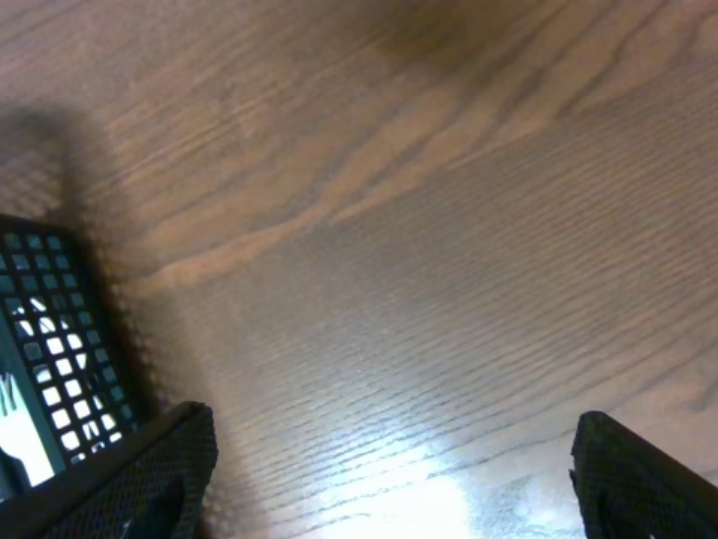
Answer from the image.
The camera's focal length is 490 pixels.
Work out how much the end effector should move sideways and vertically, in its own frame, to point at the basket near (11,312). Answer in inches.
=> To center the basket near (11,312) on the tool axis, the gripper moves 7.3 in to the left and 1.8 in down.
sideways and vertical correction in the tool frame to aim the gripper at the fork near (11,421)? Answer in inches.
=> Aligning the claw with the fork near (11,421) in the end effector's frame takes 9.5 in to the left and 5.6 in down.
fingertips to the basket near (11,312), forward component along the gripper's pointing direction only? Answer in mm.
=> The remaining forward travel before the fingers are even with the basket near (11,312) is 130 mm.
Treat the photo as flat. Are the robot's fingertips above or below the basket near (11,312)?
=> In the photo, the robot's fingertips are below the basket near (11,312).
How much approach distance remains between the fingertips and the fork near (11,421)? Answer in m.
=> The approach-axis offset between the TCP and the fork near (11,421) is 0.162 m.
